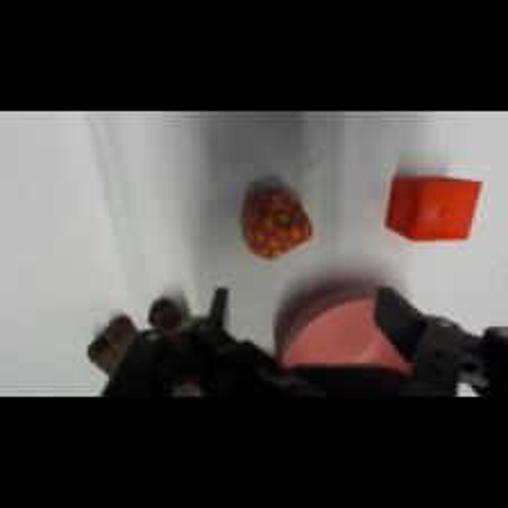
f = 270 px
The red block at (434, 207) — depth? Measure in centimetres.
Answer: Roughly 26.0 centimetres
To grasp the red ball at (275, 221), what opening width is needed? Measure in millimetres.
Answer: Roughly 62 millimetres
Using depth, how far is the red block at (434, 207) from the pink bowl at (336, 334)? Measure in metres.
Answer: Roughly 0.188 metres
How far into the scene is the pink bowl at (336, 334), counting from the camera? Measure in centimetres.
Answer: Roughly 35.7 centimetres
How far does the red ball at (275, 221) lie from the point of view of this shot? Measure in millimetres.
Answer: Roughly 254 millimetres
